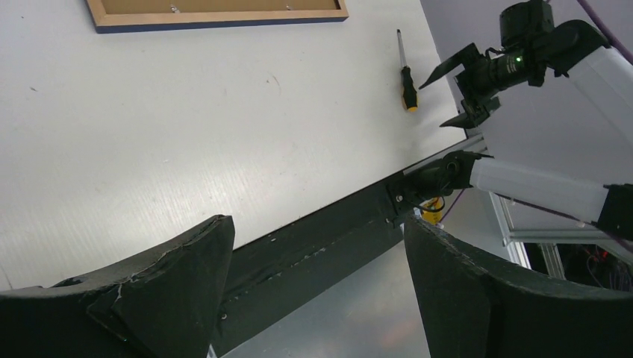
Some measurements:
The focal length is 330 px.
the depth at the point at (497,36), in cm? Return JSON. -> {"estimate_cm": 73.2}
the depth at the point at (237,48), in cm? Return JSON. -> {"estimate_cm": 51.8}
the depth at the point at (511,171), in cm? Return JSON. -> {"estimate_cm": 48.2}
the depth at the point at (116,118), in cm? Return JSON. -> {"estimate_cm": 41.6}
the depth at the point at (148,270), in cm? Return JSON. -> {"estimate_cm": 8.1}
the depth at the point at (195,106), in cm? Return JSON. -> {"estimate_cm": 47.1}
